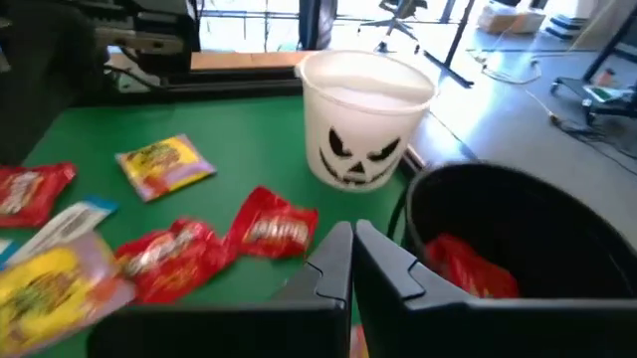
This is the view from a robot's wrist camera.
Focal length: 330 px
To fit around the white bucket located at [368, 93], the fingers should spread 5 inches.
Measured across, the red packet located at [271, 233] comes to 3 inches.
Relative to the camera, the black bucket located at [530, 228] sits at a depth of 10 inches.
